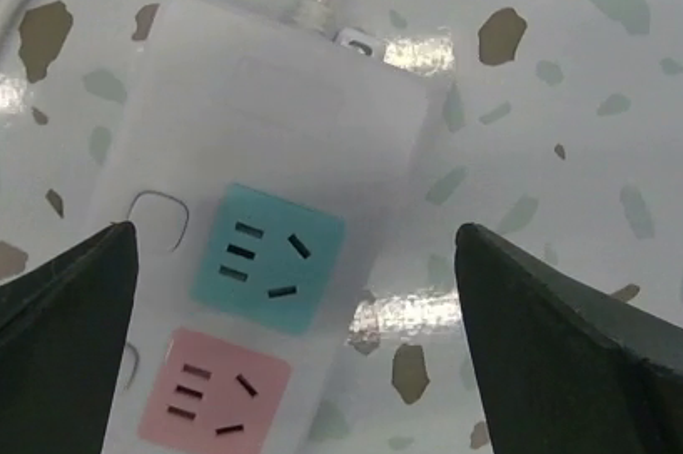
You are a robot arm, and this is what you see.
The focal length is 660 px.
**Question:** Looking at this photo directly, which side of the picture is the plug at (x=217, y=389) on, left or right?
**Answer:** left

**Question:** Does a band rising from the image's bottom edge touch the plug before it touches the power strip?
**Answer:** yes

